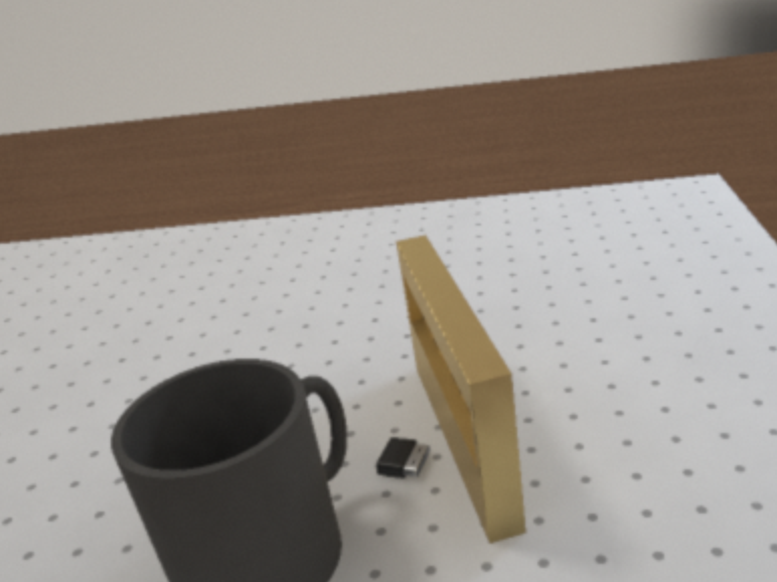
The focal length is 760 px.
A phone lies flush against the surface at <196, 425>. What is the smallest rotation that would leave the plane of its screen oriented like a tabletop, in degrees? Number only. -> 90
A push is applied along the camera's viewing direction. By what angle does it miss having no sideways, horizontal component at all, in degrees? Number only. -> 62
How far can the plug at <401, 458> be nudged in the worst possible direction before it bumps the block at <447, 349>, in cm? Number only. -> 1.2
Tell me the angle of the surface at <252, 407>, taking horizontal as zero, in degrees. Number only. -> 90
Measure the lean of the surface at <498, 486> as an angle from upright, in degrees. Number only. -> 0
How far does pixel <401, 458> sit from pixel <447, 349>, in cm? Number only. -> 10.3
